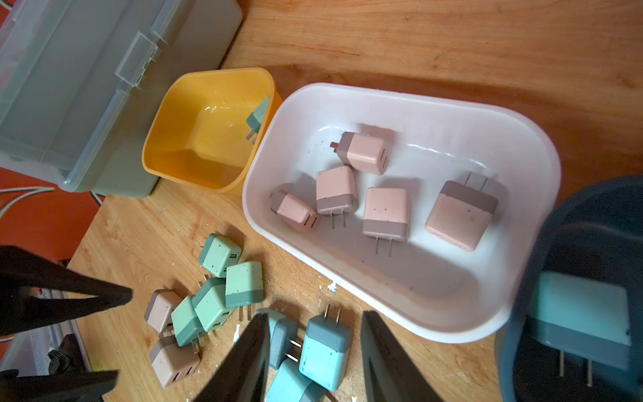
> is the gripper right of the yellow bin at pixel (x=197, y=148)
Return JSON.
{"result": true}
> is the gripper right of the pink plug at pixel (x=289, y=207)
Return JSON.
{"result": true}
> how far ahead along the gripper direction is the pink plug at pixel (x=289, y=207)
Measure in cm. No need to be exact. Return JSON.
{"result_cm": 15}
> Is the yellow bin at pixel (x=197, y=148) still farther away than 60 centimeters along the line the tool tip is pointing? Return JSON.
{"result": false}
